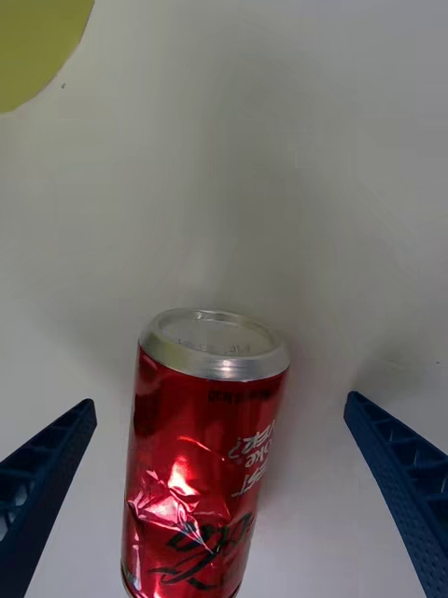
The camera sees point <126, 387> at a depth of 7 inches.
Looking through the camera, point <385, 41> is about 5 inches away.
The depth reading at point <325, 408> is 6 inches.
